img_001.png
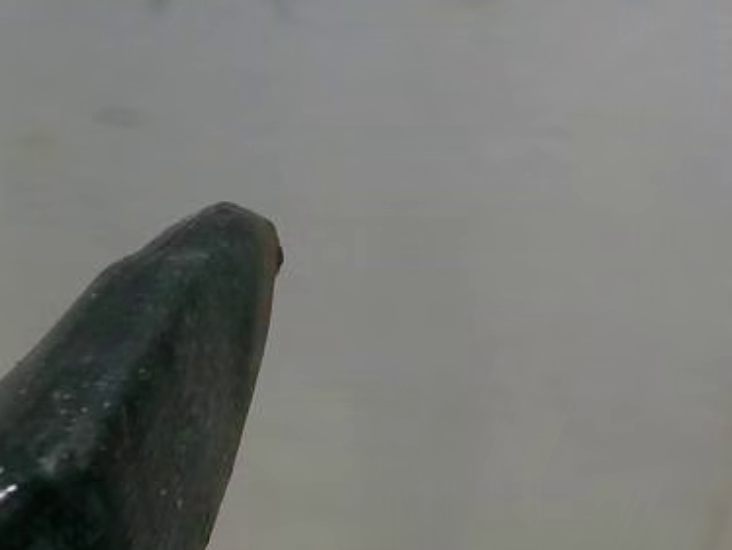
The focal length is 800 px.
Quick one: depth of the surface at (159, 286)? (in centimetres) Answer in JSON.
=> {"estimate_cm": 8}
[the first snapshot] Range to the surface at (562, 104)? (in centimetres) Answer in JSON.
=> {"estimate_cm": 50}
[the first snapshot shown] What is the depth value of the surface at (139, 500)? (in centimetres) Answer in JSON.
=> {"estimate_cm": 7}
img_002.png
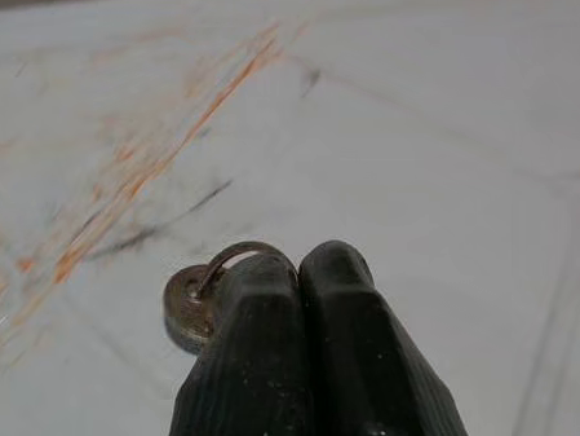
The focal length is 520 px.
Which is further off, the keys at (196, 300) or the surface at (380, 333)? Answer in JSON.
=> {"estimate": "keys at (196, 300)"}
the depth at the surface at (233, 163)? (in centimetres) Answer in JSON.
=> {"estimate_cm": 16}
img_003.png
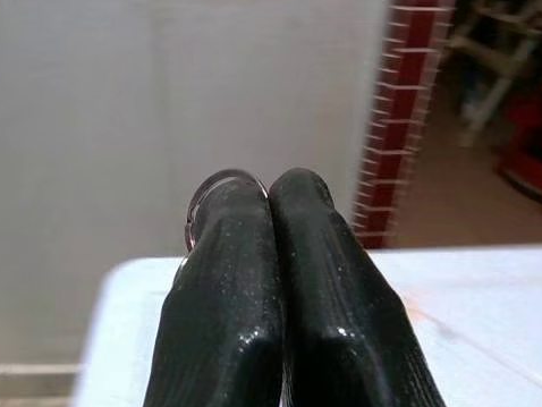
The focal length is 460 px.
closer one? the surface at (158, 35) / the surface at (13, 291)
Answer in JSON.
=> {"estimate": "surface at (158, 35)"}
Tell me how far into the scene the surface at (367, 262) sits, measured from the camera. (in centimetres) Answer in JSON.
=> {"estimate_cm": 7}
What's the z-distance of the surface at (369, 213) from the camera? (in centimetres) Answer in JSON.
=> {"estimate_cm": 78}
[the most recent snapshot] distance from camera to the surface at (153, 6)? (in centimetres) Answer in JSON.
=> {"estimate_cm": 58}
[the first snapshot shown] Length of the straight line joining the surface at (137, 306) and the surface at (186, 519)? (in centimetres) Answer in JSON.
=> {"estimate_cm": 2}
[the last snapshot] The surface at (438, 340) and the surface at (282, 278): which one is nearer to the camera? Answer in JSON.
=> {"estimate": "surface at (282, 278)"}
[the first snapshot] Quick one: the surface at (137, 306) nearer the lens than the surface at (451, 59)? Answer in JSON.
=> {"estimate": true}
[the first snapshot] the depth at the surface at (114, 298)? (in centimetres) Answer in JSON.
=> {"estimate_cm": 8}
